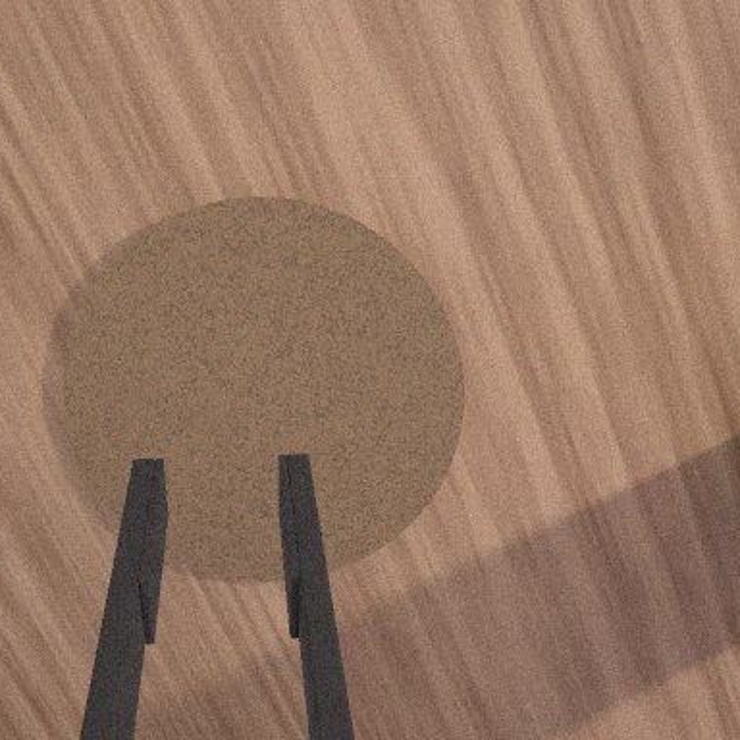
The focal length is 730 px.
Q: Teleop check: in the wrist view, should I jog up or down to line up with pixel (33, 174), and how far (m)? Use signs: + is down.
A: -0.042
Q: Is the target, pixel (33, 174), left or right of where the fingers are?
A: left
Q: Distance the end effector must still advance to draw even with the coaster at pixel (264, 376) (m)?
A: 0.044
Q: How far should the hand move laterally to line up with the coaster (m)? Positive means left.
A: -0.010
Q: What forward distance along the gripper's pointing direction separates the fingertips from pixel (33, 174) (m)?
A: 0.065
